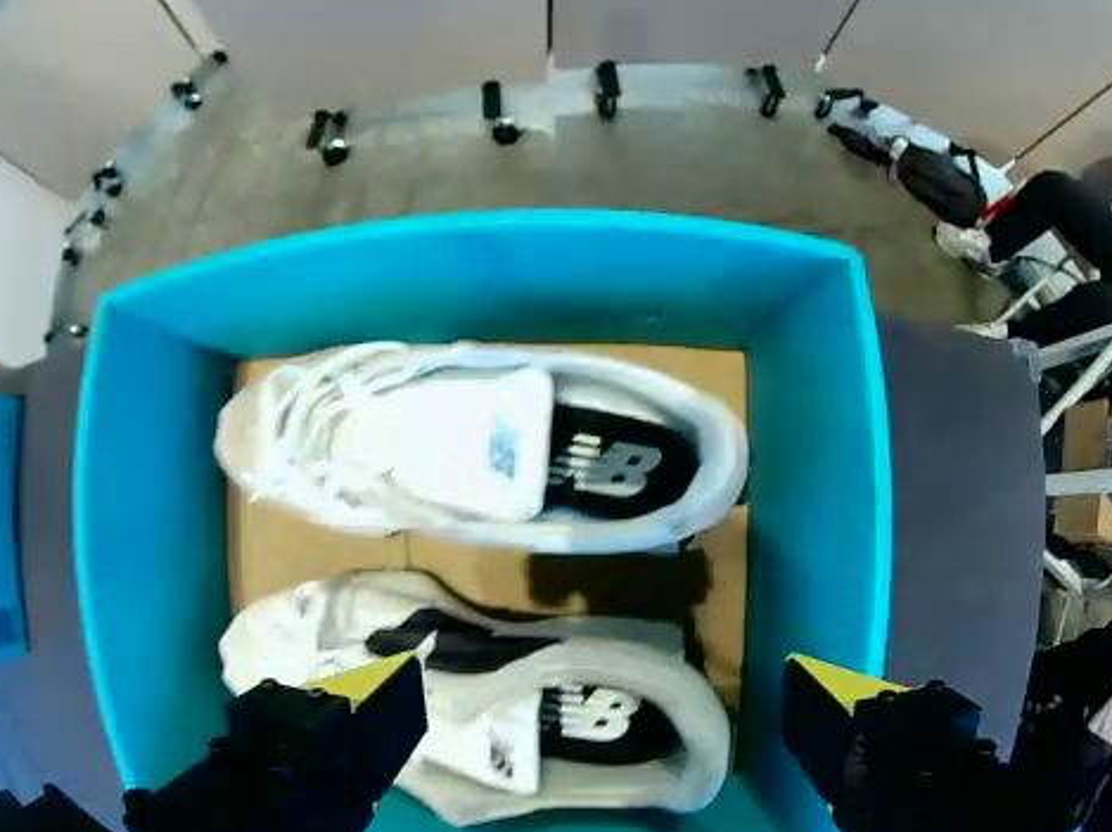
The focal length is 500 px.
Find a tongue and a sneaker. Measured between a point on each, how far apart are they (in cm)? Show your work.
Tongue: at (458, 437), depth ≈ 18.0 cm
Sneaker: at (506, 472), depth ≈ 18.0 cm
Offset across the image ≈ 2.3 cm
Depth offset = 18.0 − 18.0 = 0.0 cm
Distance = √(offset across the image² + depth offset²) = √(2.3² + 0.0²) = 2.3 cm
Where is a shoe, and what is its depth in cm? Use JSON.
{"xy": [558, 714], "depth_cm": 20.8}
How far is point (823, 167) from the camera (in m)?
1.192
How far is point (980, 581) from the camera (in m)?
0.321
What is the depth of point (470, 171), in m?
1.099
